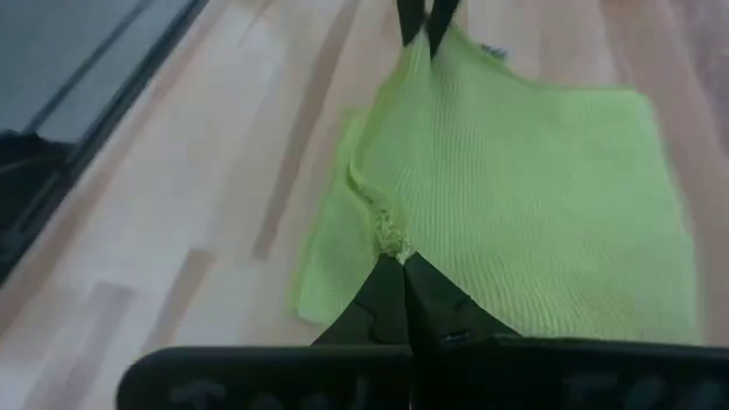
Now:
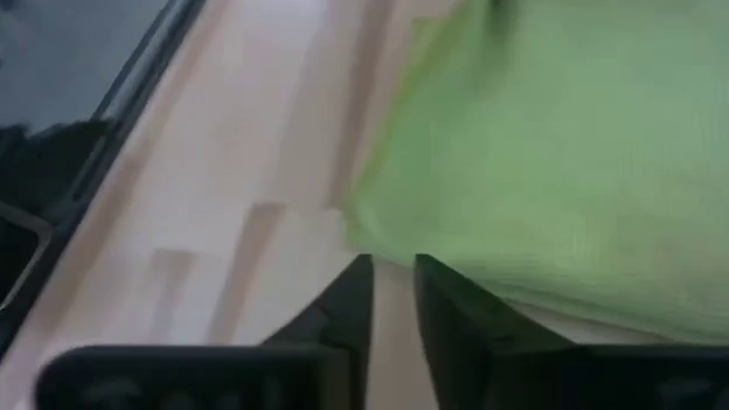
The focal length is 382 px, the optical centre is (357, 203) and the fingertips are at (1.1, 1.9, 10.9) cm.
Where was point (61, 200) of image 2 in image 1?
[7, 230]
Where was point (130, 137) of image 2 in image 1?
[84, 173]
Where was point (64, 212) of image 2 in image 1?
[9, 242]
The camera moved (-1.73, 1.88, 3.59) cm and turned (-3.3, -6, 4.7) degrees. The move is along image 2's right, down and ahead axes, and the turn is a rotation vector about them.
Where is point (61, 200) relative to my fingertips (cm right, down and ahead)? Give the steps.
Same point in image 1: (7, 230)
Lens distortion: small
With the camera's turn undone = (7, 230) rotated by (3.3, 6, -4.7) degrees = (78, 231)
Disparity in y = 231 - 200 = 31 px
Pixels from centre = 231 - 203 = 28 px
Depth = (focal length × move down - pixels from centre × move ahead) / disparity = (382 × 1.88 - 28 × 3.59) / 31 = (718.16 - 100.52) / 31 = 617.64 / 31 = 19.9 cm
Right of the camera ≈ -15.7 cm
Down from the camera ≈ -0.2 cm
Offset = (right, down, depth) - fingertips = (-15.7, -0.2, 19.9) - (1.1, 1.9, 10.9) = (-16.8, -2.1, 9.0) cm
If I closed now, would that point be between the fingertips? no
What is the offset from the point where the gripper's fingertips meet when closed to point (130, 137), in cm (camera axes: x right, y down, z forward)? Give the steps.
Same point in image 1: (84, 173)
Lens distortion: small
With the camera's turn undone = (84, 173) rotated by (3.3, 6, -4.7) degrees = (137, 173)
Disparity in y = 173 - 137 = 36 px
Pixels from centre = 173 - 203 = -30 px
Depth = (focal length × move down - pixels from centre × move ahead) / disparity = (382 × 1.88 - (-30) × 3.59) / 36 = (718.16 - (-107.7)) / 36 = 825.86 / 36 = 22.9 cm
Right of the camera ≈ -13.8 cm
Down from the camera ≈ -4.0 cm
Offset = (right, down, depth) - fingertips = (-13.8, -4.0, 22.9) - (1.1, 1.9, 10.9) = (-14.9, -5.9, 12.0) cm
If I closed now, would that point be between the fingertips? no
